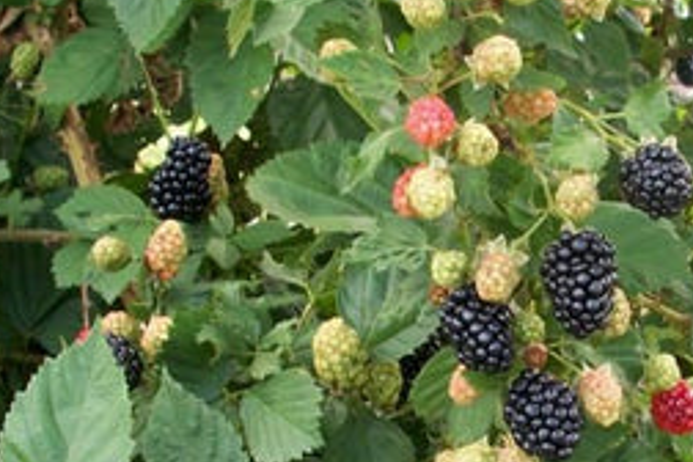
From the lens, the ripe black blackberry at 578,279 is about 53.7 centimeters away.
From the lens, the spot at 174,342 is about 59.0 centimeters away.
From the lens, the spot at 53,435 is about 51.4 centimeters away.
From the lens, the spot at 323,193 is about 61.6 centimeters away.
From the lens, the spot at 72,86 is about 71.5 centimeters away.
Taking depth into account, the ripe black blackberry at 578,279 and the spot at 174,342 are 12.0 centimeters apart.
